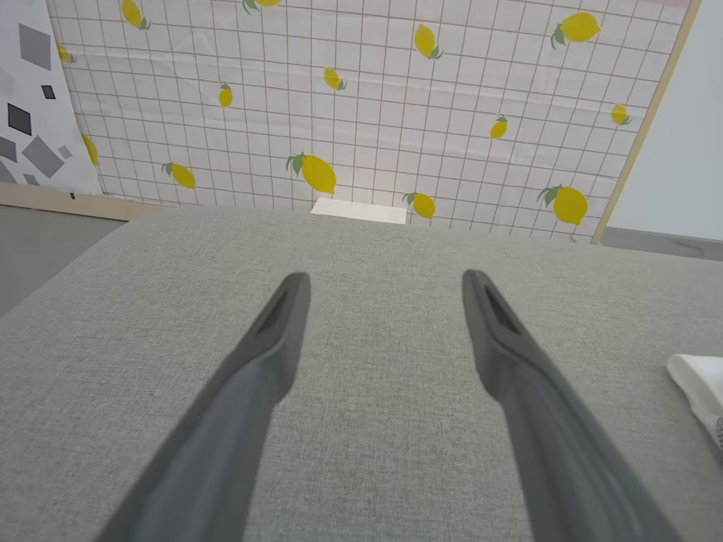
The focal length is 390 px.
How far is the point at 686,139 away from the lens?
908mm

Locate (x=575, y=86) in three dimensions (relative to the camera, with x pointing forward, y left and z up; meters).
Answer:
(0.740, -0.431, 0.372)

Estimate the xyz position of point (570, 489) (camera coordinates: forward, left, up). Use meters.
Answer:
(0.064, -0.035, -0.037)

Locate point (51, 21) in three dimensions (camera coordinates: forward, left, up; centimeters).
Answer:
(77.5, 66.2, 53.2)

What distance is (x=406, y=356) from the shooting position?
10.11 inches

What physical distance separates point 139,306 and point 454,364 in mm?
237

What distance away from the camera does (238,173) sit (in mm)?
942

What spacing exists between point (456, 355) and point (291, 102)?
2.438 ft

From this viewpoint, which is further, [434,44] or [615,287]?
[434,44]

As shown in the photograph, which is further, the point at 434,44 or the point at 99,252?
the point at 434,44

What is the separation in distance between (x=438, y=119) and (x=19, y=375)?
2.597ft

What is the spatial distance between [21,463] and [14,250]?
3.421 feet

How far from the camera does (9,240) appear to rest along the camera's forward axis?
0.987 metres

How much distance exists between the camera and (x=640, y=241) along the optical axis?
42.55 inches

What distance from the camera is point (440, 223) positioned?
941 mm

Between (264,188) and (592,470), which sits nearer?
(592,470)

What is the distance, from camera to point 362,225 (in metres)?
0.411

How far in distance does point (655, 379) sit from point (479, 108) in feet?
2.239

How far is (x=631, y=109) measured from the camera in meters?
0.748

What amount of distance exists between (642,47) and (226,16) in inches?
31.99

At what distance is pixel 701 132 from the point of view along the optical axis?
2.935 feet

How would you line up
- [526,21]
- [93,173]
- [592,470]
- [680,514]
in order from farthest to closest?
1. [93,173]
2. [526,21]
3. [680,514]
4. [592,470]

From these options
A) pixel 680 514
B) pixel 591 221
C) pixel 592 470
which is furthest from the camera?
pixel 591 221
